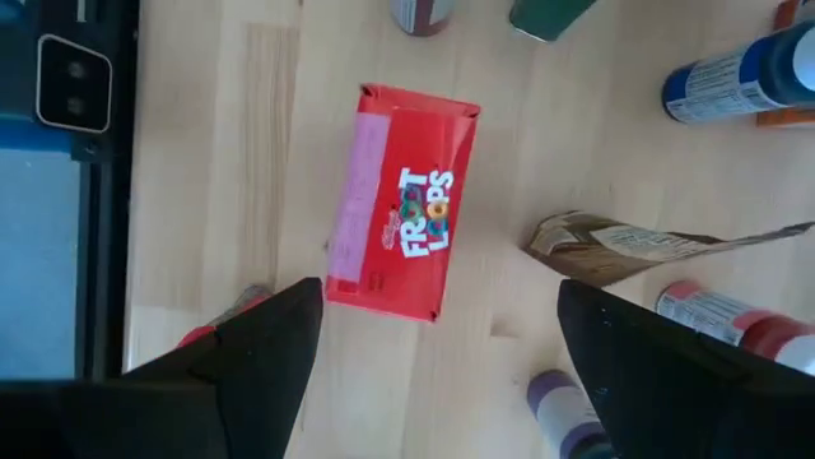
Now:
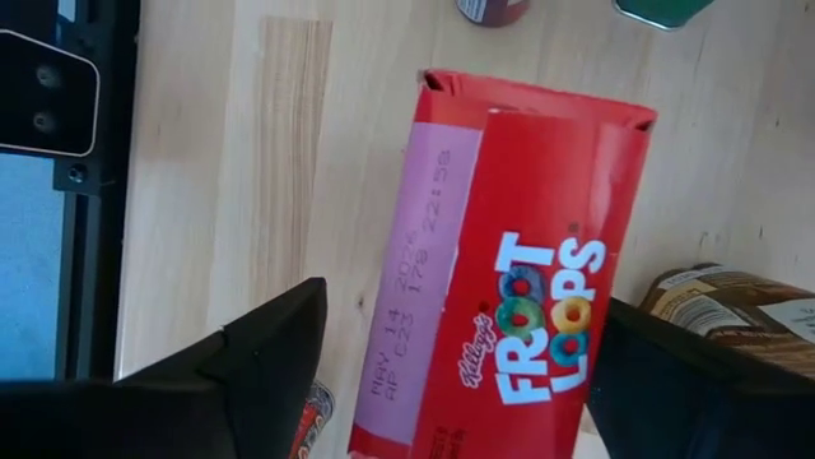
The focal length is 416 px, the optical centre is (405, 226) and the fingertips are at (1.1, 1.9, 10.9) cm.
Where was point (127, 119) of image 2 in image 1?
[131, 102]
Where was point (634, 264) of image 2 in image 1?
[527, 212]
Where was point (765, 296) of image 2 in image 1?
[597, 225]
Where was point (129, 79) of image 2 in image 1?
[132, 70]
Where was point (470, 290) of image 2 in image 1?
[387, 197]
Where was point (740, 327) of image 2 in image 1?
[572, 242]
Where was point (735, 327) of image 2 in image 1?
[569, 242]
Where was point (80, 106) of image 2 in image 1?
[99, 92]
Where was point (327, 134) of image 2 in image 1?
[298, 113]
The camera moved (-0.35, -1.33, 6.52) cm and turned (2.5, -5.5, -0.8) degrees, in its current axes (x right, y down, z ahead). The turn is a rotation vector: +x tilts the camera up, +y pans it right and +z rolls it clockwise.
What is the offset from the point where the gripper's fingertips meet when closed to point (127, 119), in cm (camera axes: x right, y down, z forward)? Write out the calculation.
Same point in image 1: (131, 102)
Lens distortion: small
Without the rotation = (131, 102) rotated by (-2.5, 5.5, 0.8) degrees = (189, 124)
Shift in x = 189 - 127 = 62 px
Pixels from centre = 189 - 405 = -216 px
Depth = (focal length * move right - pixels from centre * move ahead) / shift = (416 * (-0.35) - (-216) * 6.52) / 62 = (-145.6 - (-1408.32)) / 62 = 1262.72 / 62 = 20.4 cm
Right of the camera: about -13.8 cm
Down from the camera: about -5.3 cm
From the fingertips = (right, down, depth) - fingertips = (-13.8, -5.3, 20.4) - (1.1, 1.9, 10.9) = (-14.9, -7.2, 9.5) cm
Between the fingers? no
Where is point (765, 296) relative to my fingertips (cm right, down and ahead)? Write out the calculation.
Same point in image 1: (597, 225)
Lens distortion: small
Without the rotation = (597, 225) rotated by (-2.5, 5.5, 0.8) degrees = (648, 247)
Shift in x = 648 - 765 = -117 px
Pixels from centre = 648 - 405 = 243 px
Depth = (focal length * move right - pixels from centre * move ahead) / shift = (416 * (-0.35) - 243 * 6.52) / (-117) = (-145.6 - 1584.36) / (-117) = -1729.96 / (-117) = 14.8 cm
Right of the camera: about 13.0 cm
Down from the camera: about 2.5 cm
From the fingertips = (right, down, depth) - fingertips = (13.0, 2.5, 14.8) - (1.1, 1.9, 10.9) = (11.9, 0.6, 3.9) cm
Between the fingers? no
